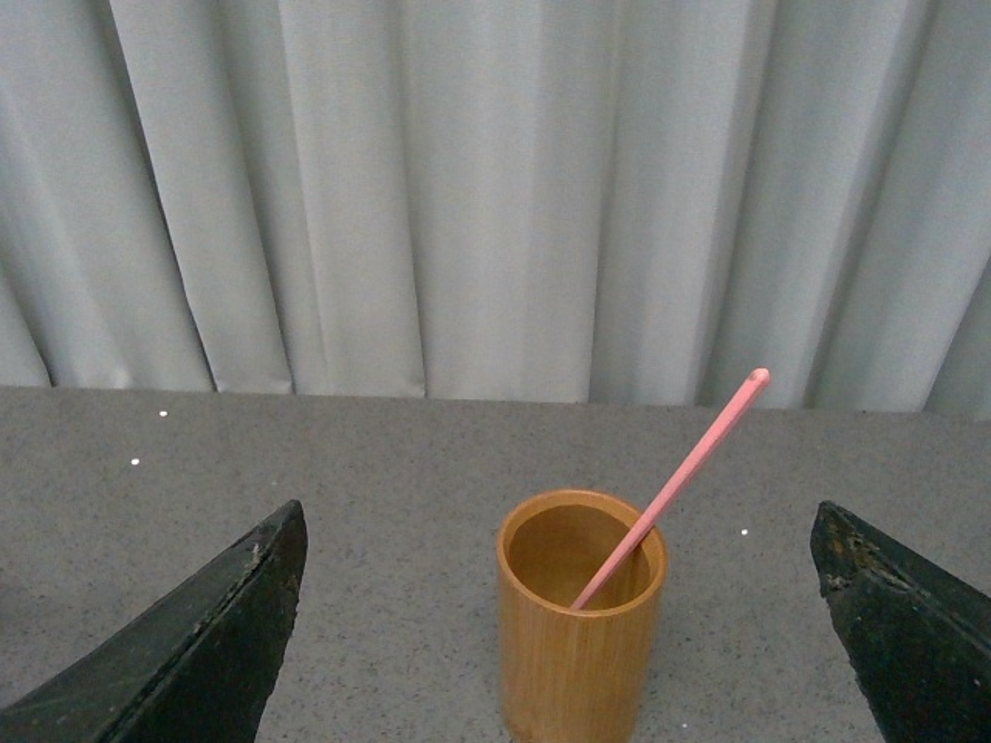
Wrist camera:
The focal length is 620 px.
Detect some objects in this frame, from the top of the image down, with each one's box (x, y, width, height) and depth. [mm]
- gray curtain: [0, 0, 991, 416], 564 mm
- brown cup: [497, 489, 170, 254], 290 mm

